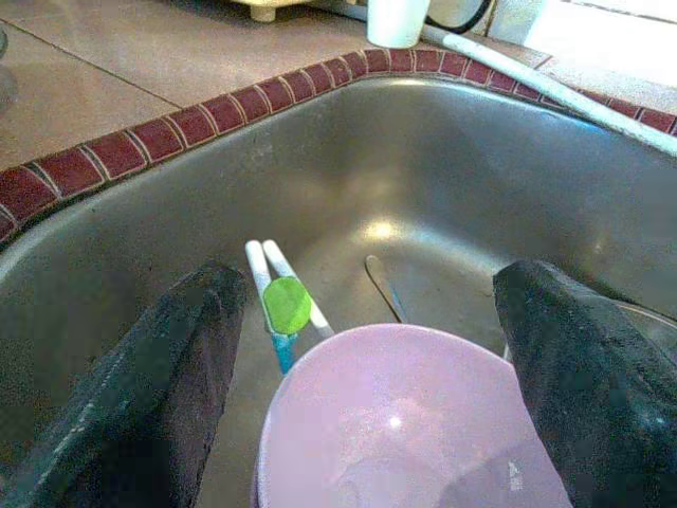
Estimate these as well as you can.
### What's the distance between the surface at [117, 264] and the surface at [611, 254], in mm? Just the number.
298

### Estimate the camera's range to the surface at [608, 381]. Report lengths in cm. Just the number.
6.2

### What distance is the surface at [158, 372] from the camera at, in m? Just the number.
0.061

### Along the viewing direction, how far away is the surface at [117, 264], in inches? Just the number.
7.2

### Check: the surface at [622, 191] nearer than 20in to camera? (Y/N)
Y

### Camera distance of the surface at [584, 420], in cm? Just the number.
6.7

